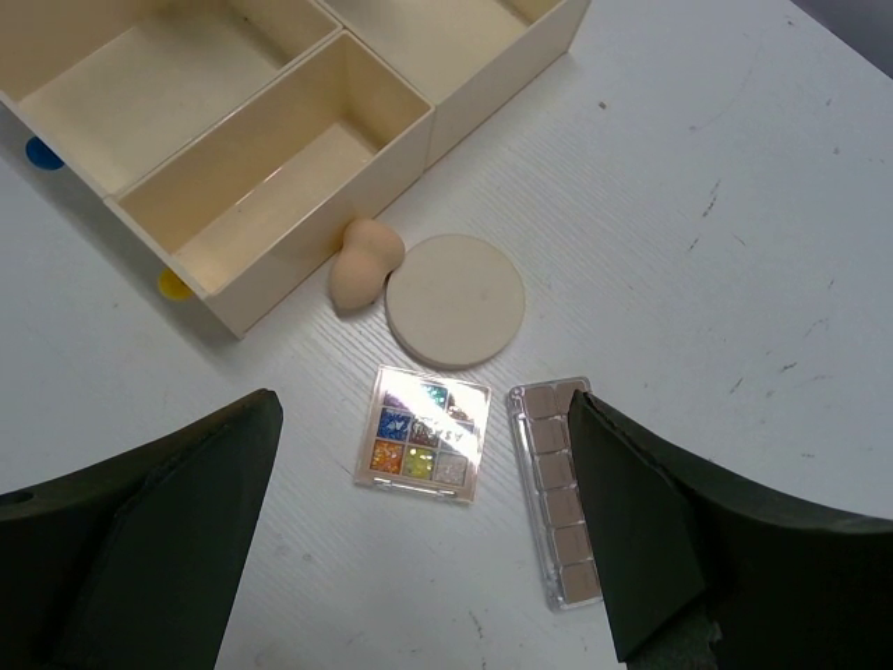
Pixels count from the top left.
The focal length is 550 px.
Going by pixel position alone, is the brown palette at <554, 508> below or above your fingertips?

Below.

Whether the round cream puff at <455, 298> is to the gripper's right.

Yes.

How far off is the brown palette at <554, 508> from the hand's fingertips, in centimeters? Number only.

20.3

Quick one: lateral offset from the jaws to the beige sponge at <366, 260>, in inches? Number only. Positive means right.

-1.7

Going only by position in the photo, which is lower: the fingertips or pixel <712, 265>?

The fingertips.

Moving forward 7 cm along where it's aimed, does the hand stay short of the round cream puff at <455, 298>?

Yes.

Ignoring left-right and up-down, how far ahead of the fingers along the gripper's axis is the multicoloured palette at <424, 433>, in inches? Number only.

3.3

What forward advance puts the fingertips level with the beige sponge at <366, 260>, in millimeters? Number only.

161

